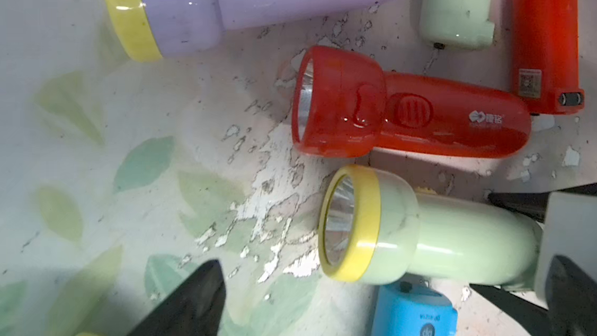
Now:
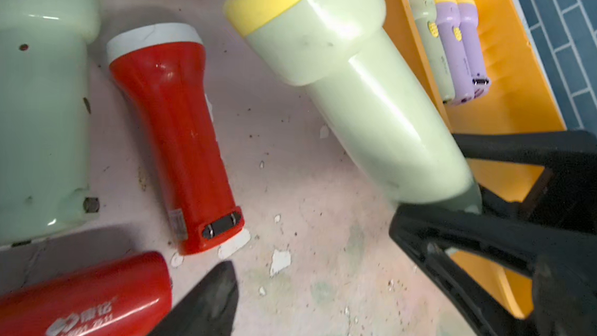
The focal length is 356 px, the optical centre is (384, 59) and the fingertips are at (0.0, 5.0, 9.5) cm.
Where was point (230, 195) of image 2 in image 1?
[576, 76]
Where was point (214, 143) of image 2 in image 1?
[575, 23]
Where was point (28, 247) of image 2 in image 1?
[433, 52]
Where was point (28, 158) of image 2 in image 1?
out of view
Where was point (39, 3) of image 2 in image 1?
out of view
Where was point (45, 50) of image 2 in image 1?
out of view
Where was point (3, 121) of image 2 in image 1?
out of view
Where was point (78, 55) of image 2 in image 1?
out of view
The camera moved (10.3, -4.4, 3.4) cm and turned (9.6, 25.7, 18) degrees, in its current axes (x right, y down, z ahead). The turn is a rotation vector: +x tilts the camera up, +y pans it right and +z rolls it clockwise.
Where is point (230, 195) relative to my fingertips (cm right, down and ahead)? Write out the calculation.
In image 1: (576, 76)
Lens distortion: small
With the camera's turn undone = (576, 76) rotated by (-9.6, -25.7, -18) degrees = (409, 100)
Shift in x = 409 - 230 = 179 px
Pixels from centre = 409 - 384 = 25 px
Depth = (focal length * move right - pixels from centre * move ahead) / shift = (356 * 10.3 - 25 * 3.4) / 179 = (3666.8 - 85) / 179 = 3581.8 / 179 = 20.0 cm
Right of the camera ~ -8.7 cm
Down from the camera ~ 7.1 cm
Offset = (right, down, depth) - fingertips = (-8.7, 7.1, 20.0) - (0.0, 5.0, 9.5) = (-8.7, 2.1, 10.5) cm
Would the fingertips close on that exact spot? no
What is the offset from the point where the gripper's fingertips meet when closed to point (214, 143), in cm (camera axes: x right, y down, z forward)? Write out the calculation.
In image 1: (575, 23)
Lens distortion: small
With the camera's turn undone = (575, 23) rotated by (-9.6, -25.7, -18) degrees = (392, 57)
Shift in x = 392 - 214 = 178 px
Pixels from centre = 392 - 384 = 8 px
Depth = (focal length * move right - pixels from centre * move ahead) / shift = (356 * 10.3 - 8 * 3.4) / 178 = (3666.8 - 27.2) / 178 = 3639.6 / 178 = 20.4 cm
Right of the camera ~ -9.7 cm
Down from the camera ~ 4.5 cm
Offset = (right, down, depth) - fingertips = (-9.7, 4.5, 20.4) - (0.0, 5.0, 9.5) = (-9.7, -0.5, 10.9) cm
Would the fingertips close on that exact spot? no
